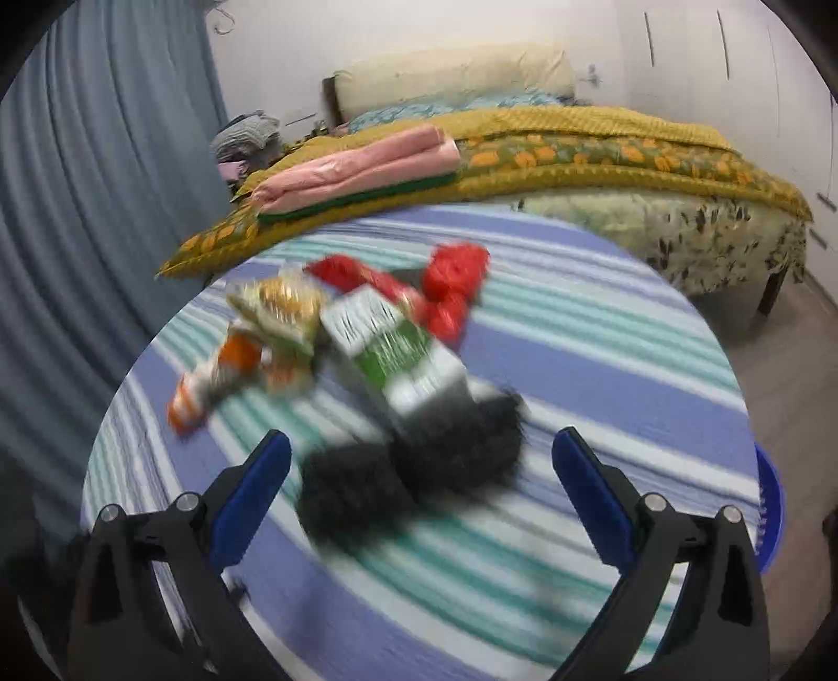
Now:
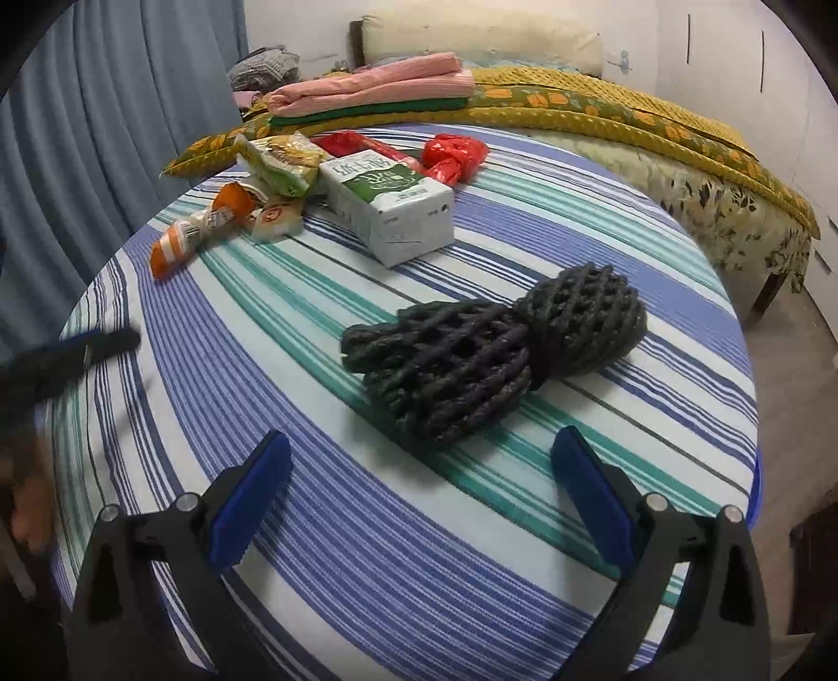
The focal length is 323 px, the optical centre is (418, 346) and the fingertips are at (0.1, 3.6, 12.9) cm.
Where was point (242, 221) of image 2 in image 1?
[252, 373]
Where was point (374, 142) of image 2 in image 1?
[370, 271]
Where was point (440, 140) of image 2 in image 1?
[438, 262]
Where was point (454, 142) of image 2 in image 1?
[454, 261]
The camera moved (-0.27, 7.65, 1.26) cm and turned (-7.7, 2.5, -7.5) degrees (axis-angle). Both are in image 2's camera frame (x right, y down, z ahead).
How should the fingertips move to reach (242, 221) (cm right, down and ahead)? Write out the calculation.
In image 1: (252, 373)
Lens distortion: too large to triangulate
Estimated depth: about 23.9 cm
Right of the camera: about -15.6 cm
Down from the camera: about -11.1 cm
Offset = (right, down, depth) - fingertips = (-15.6, -11.1, 23.9) - (0.1, 3.6, 12.9) = (-15.7, -14.7, 11.0) cm
Would closing now pinch that exact spot? no
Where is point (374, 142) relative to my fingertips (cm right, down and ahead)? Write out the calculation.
In image 1: (370, 271)
Lens distortion: too large to triangulate
Estimated depth: about 24.0 cm
Right of the camera: about -3.9 cm
Down from the camera: about -17.9 cm
Offset = (right, down, depth) - fingertips = (-3.9, -17.9, 24.0) - (0.1, 3.6, 12.9) = (-4.0, -21.5, 11.1) cm
Would closing now pinch that exact spot? no
